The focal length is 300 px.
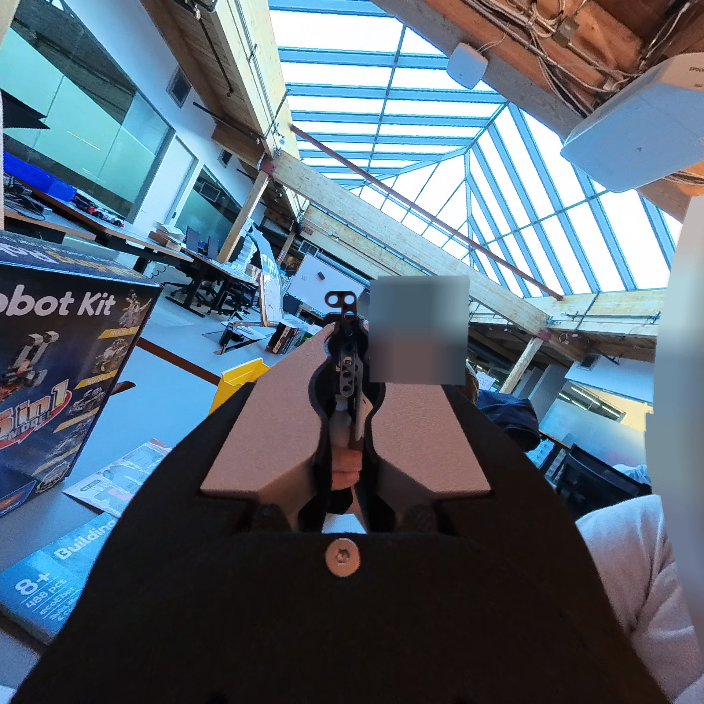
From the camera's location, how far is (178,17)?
3892mm

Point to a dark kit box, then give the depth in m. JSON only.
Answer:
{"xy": [57, 366], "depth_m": 0.210}

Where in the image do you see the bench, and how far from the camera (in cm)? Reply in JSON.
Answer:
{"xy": [160, 396], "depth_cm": 52.6}

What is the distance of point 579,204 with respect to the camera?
191.02 inches

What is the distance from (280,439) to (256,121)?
20.978ft

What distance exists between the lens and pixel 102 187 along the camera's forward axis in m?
4.46

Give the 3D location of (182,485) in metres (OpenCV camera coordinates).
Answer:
(-0.038, 0.030, 0.066)

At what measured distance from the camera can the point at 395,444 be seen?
75mm

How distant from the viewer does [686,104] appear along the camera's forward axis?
1.35 m

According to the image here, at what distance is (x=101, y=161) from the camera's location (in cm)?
423.9

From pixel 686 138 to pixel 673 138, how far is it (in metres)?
0.05

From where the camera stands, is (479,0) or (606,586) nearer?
(606,586)

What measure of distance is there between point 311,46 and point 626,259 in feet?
19.75

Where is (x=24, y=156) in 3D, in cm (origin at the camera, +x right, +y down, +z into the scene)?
(-378.2, -226.5, 341.3)

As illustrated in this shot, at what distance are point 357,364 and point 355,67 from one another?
240.78 inches

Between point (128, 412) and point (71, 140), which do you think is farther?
point (71, 140)

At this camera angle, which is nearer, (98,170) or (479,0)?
(479,0)

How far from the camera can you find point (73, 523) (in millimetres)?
268

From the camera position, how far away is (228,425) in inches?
3.16
